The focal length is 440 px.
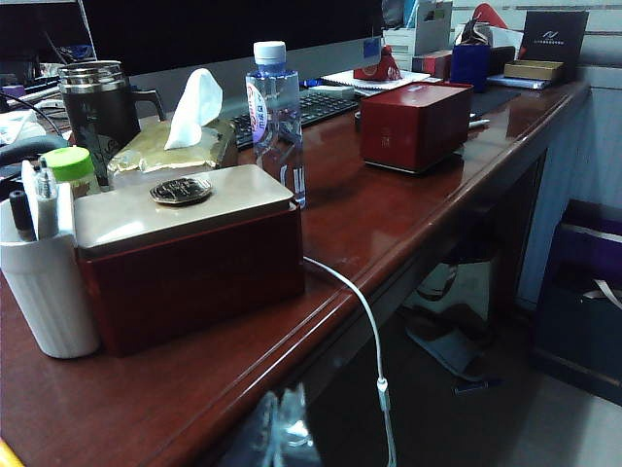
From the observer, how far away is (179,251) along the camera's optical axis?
307 mm

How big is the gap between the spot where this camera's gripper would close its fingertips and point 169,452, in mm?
194

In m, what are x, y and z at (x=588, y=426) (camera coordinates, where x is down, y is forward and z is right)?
(0.492, 1.119, 0.688)

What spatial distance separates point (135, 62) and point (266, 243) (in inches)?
17.54

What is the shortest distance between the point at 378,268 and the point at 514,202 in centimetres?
107.5

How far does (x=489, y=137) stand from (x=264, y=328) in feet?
1.90

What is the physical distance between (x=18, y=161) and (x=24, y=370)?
456mm

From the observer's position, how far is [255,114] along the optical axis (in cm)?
46.6

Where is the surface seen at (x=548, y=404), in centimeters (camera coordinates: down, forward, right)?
(45.9, 118.4, 61.9)

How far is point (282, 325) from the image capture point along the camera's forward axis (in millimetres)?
345

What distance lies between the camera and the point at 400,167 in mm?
604

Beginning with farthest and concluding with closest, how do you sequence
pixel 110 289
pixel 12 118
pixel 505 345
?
pixel 505 345
pixel 12 118
pixel 110 289

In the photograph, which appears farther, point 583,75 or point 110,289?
point 583,75

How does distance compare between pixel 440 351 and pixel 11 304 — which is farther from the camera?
pixel 440 351

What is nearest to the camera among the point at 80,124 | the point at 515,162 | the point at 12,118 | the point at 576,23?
the point at 80,124

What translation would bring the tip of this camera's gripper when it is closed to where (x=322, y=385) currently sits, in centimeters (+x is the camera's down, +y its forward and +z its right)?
(8.4, 25.4, 1.3)

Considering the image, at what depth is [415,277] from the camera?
465 mm

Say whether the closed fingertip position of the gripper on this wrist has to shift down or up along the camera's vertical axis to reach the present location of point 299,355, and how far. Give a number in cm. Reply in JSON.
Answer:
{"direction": "down", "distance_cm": 5.3}

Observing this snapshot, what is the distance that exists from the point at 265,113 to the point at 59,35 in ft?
2.87

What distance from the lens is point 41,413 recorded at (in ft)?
0.91

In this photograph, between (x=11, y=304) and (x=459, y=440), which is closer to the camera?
(x=11, y=304)

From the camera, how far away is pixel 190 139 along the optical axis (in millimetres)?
442

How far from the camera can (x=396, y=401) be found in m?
1.22

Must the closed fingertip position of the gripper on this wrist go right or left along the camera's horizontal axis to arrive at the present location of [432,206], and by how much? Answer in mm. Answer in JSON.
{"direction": "right", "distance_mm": 147}

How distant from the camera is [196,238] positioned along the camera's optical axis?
0.31 m

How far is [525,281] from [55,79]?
149.3 centimetres

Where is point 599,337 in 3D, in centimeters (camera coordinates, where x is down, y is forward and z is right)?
(27.3, 115.2, 73.4)
